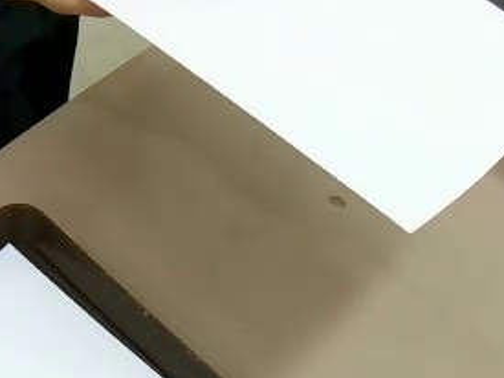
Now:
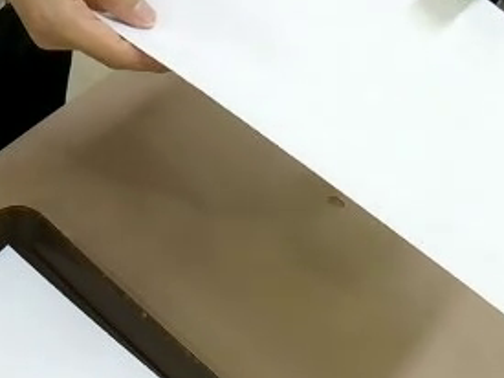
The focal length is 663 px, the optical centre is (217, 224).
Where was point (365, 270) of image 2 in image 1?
[366, 269]
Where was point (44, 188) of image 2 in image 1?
[46, 186]
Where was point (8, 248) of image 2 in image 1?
[9, 246]
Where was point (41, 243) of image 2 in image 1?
[42, 241]
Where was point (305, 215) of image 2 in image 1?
[306, 214]
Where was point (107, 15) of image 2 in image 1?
moved
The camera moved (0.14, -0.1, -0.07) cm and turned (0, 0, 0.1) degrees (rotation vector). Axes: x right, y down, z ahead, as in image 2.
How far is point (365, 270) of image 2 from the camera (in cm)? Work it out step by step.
In image 1: (366, 269)
Lens distortion: small
With the camera's turn undone = (366, 269) rotated by (0, 0, -0.1) degrees = (366, 269)
Shift in x = 366 - 365 = 1 px, too small to triangulate
Depth by eye ≈ 56.1 cm
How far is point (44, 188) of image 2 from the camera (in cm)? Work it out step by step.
In image 1: (46, 186)
Lens distortion: small
With the camera's turn undone = (46, 186) rotated by (0, 0, -0.1) degrees = (46, 186)
Shift in x = 46 - 44 = 2 px, too small to triangulate
Depth by eye ≈ 53.6 cm
